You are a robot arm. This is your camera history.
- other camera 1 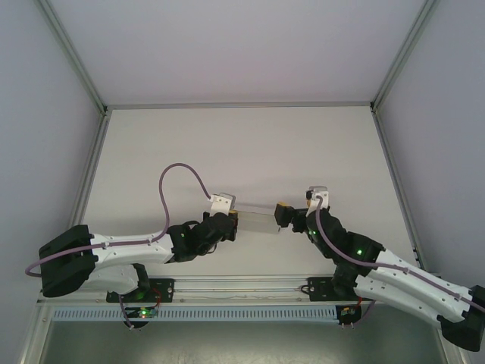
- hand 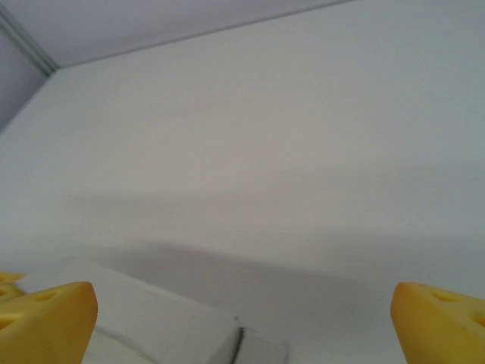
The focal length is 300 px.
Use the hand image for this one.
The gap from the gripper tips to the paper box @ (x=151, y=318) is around 10.0 centimeters.
